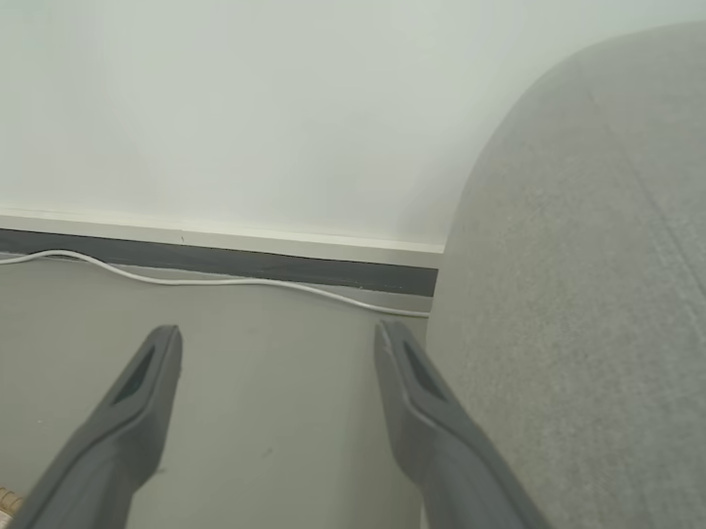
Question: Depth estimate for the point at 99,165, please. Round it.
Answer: 54 centimeters

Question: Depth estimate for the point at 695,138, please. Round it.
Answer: 17 centimeters

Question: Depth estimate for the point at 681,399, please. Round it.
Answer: 12 centimeters

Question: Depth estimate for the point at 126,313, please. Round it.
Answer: 56 centimeters

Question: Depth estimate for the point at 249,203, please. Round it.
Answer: 56 centimeters

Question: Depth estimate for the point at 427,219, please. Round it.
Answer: 55 centimeters

